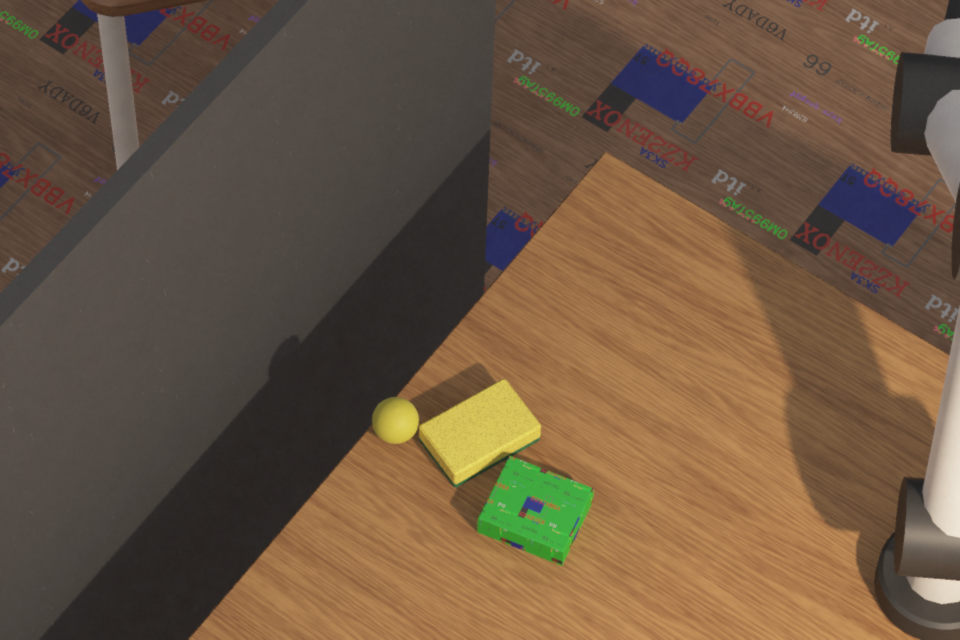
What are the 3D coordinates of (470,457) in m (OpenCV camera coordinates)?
(-0.009, 0.125, 3.003)

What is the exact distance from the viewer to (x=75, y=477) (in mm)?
2903

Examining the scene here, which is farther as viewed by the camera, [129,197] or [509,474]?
[509,474]

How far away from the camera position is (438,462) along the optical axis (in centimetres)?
302.0

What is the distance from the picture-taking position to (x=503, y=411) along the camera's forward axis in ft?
9.938

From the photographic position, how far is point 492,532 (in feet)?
9.774

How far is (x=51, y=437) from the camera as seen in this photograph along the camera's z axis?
2811mm

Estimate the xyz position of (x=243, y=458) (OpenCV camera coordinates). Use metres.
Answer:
(-0.232, 0.136, 3.240)

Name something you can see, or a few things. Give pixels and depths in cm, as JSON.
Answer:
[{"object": "ball", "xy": [395, 420], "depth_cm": 300.6}, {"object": "box", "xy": [535, 510], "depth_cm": 297.4}]

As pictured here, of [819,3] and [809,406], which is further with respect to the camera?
[819,3]

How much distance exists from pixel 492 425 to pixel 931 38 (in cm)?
54.3

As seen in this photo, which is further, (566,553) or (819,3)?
(819,3)

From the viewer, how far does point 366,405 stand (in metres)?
3.472

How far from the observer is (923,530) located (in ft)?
9.308

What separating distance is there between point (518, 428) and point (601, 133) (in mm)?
1017

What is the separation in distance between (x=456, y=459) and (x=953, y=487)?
46.9 centimetres

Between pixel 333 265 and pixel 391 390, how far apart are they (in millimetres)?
372

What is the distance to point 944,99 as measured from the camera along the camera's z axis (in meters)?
2.750
